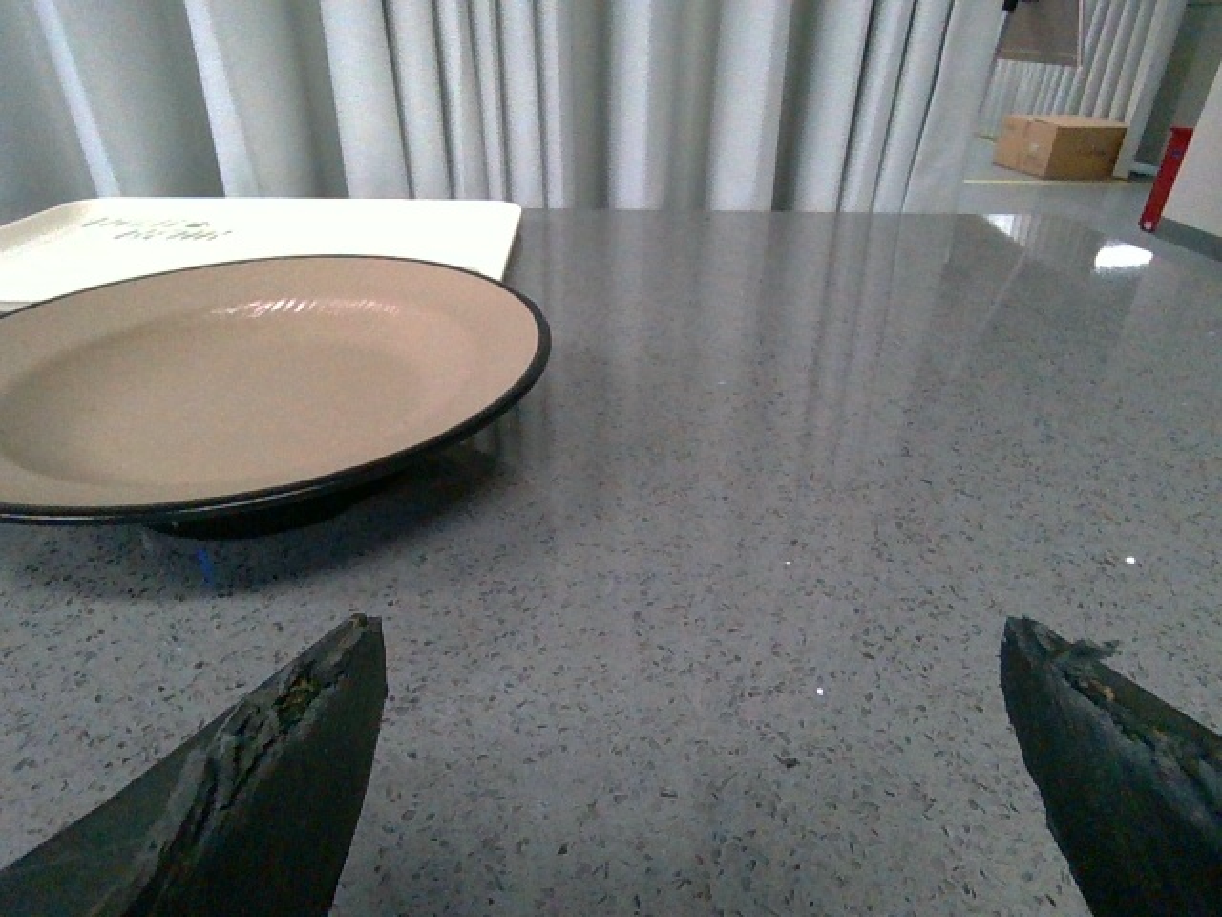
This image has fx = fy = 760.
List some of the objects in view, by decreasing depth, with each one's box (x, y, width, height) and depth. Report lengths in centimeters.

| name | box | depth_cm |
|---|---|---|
| white curtain | [0, 0, 1001, 214] | 66.1 |
| white cutting board | [0, 197, 521, 116] | 55.4 |
| brown plate | [0, 256, 550, 267] | 31.0 |

